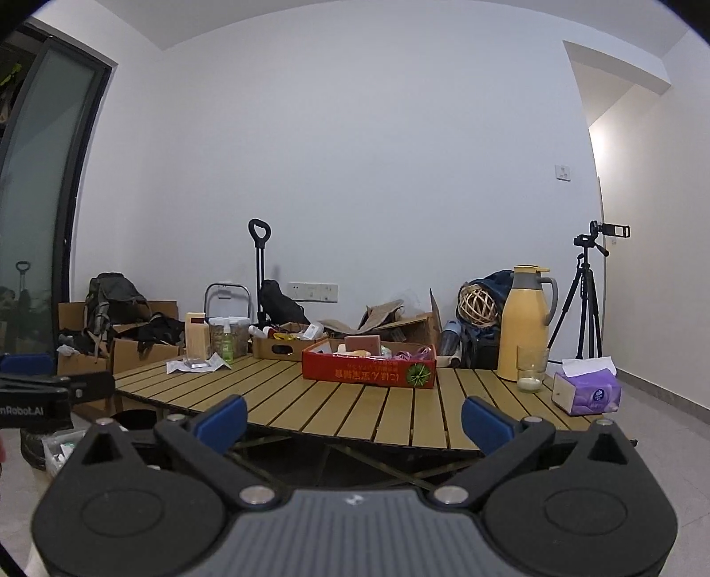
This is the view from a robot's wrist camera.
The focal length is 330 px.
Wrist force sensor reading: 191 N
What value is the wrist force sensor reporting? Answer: 191 N
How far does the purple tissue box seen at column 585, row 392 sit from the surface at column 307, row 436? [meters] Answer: roughly 0.52 m
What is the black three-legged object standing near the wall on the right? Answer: A tripod
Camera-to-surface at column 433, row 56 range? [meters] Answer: roughly 1.37 m
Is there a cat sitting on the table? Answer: No, there is no cat on the table.
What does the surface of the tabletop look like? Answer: It is made of tan slats with dark gaps between them.
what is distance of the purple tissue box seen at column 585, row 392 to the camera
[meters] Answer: roughly 0.52 m
